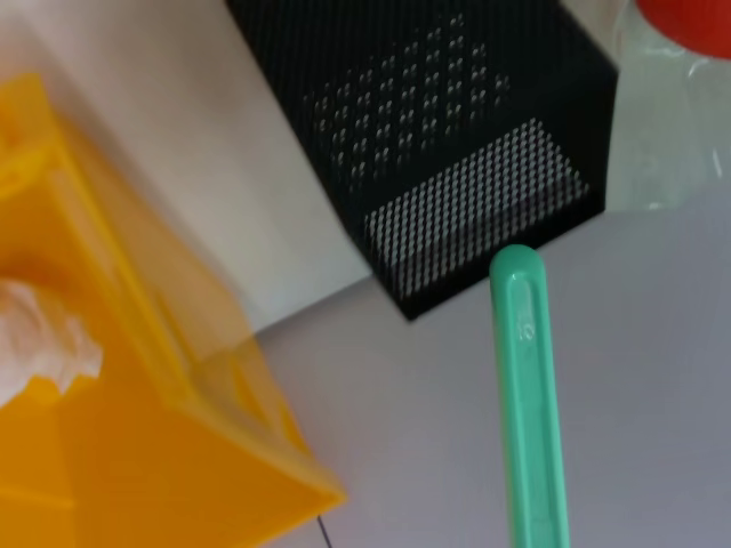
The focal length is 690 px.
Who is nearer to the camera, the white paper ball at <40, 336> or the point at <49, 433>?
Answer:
the white paper ball at <40, 336>
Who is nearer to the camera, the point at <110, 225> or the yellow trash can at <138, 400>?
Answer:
the point at <110, 225>
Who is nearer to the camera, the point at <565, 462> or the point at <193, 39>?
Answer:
the point at <193, 39>
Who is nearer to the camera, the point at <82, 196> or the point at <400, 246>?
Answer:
the point at <82, 196>
